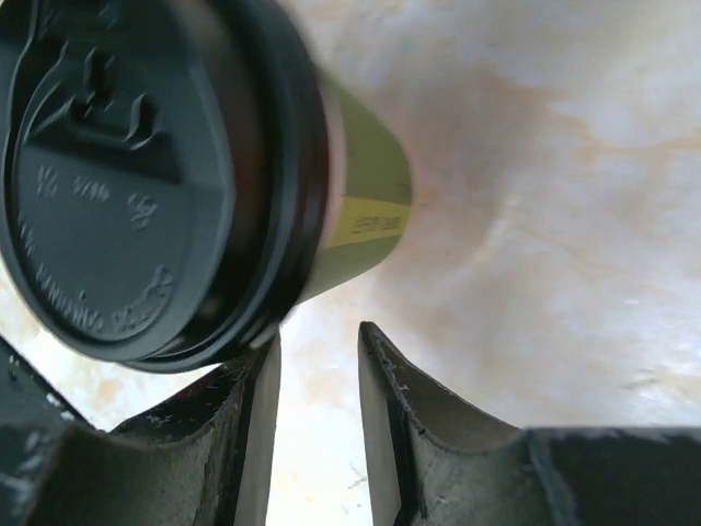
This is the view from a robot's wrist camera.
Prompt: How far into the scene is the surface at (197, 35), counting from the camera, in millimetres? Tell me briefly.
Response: The camera is separated from the surface at (197, 35) by 79 millimetres.

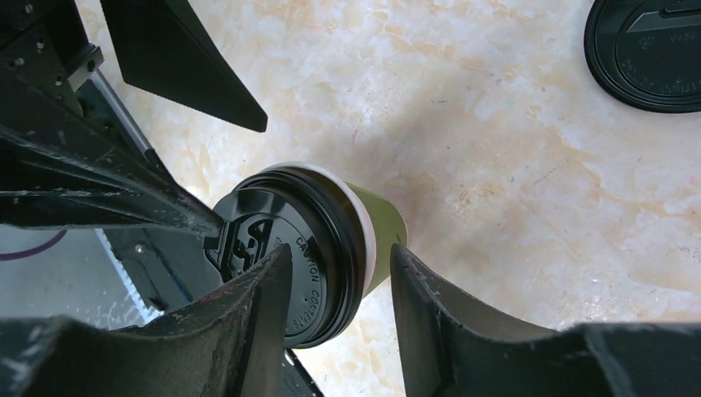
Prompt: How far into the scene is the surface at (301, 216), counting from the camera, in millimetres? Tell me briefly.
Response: The camera is separated from the surface at (301, 216) by 150 millimetres.

